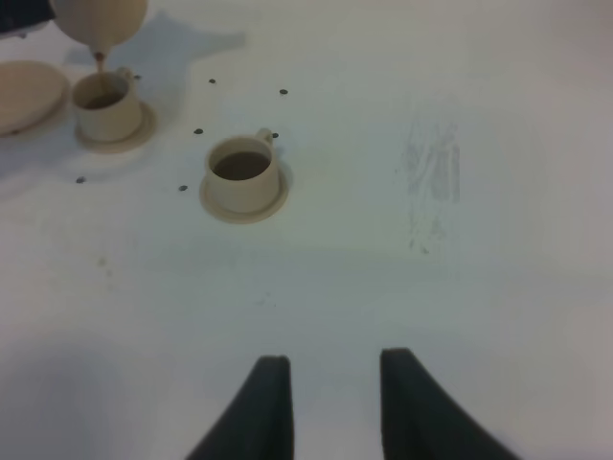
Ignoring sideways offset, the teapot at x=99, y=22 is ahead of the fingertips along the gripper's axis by 15.8 inches.
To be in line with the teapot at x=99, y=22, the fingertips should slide 6.7 inches left.
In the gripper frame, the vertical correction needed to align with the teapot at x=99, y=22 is 2.0 inches up.
